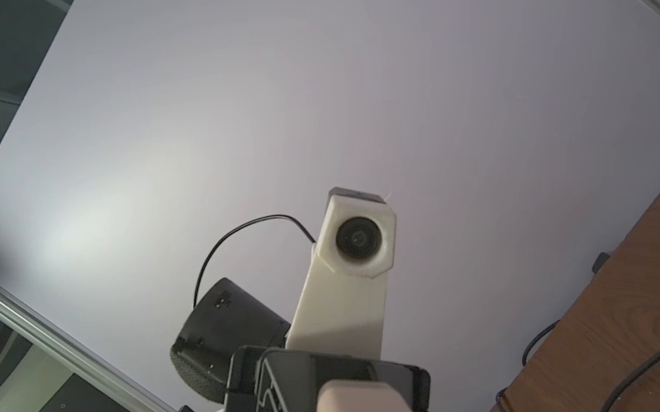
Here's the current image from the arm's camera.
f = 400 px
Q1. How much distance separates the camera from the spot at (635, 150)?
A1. 60.1cm.

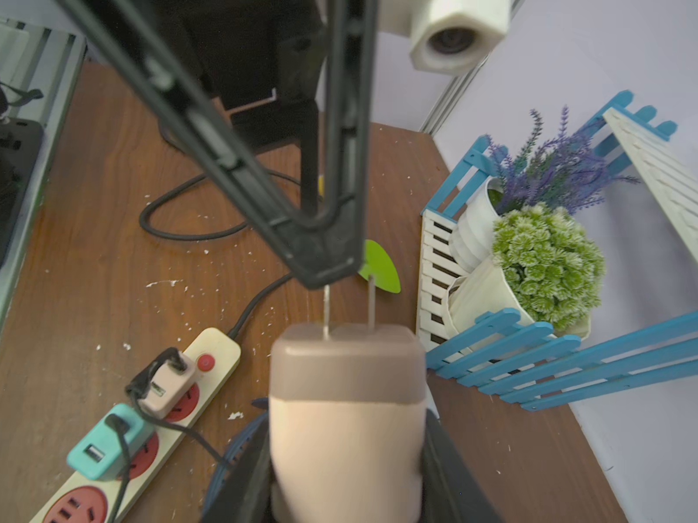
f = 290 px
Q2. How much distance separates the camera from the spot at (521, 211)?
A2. 39.1cm.

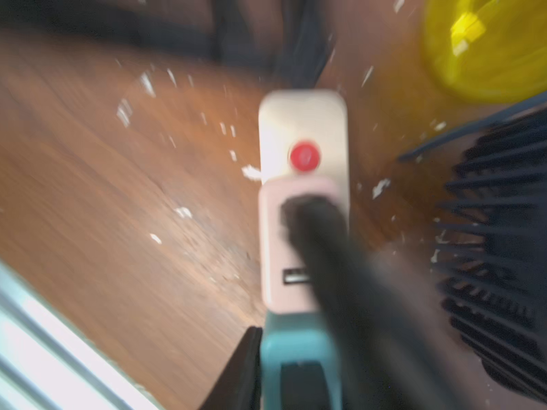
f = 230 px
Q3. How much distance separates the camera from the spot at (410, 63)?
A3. 13.0cm.

